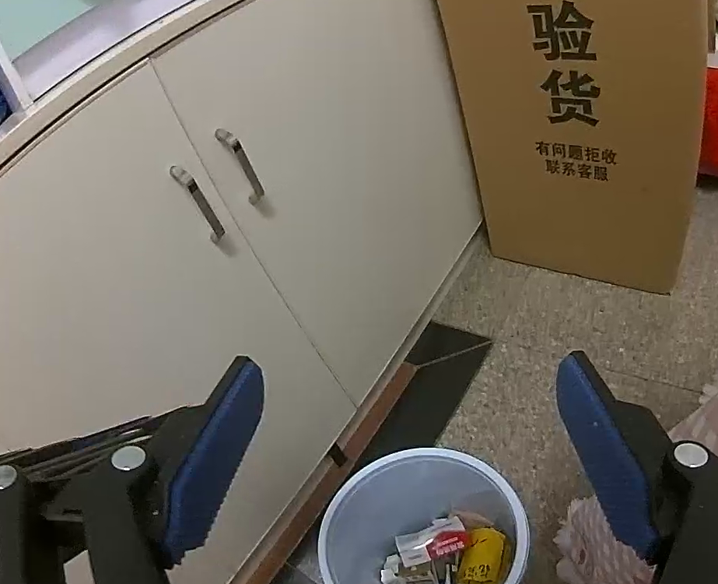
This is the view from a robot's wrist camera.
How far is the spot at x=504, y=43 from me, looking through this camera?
roughly 68.5 centimeters
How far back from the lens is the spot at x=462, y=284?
roughly 108.8 centimeters
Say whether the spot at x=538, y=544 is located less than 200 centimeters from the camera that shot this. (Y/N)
Y
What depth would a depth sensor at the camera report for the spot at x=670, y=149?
roughly 65.1 centimeters
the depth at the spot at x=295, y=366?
roughly 71.4 centimeters
